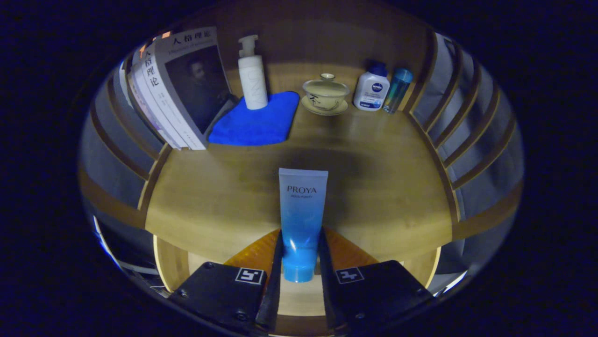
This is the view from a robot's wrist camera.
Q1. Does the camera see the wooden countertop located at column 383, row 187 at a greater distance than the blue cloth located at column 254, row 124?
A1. no

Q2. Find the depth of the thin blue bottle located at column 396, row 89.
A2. Somewhere near 0.217 m.

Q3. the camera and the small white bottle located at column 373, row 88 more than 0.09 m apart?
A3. yes

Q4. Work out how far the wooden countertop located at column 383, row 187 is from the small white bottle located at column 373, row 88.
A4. Just about 0.206 m.

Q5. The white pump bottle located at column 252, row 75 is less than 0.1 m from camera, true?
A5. no

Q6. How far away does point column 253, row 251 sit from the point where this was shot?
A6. The camera is 0.091 m from point column 253, row 251.

